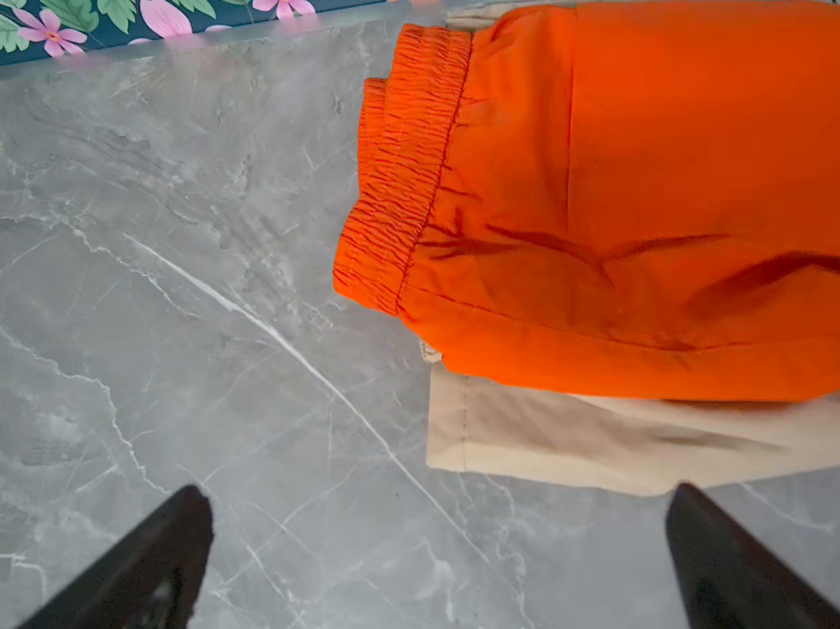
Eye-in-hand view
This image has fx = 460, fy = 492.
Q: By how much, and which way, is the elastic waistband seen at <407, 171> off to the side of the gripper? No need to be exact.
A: 0.01 m left
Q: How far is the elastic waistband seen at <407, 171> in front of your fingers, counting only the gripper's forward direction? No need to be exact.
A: 0.20 m
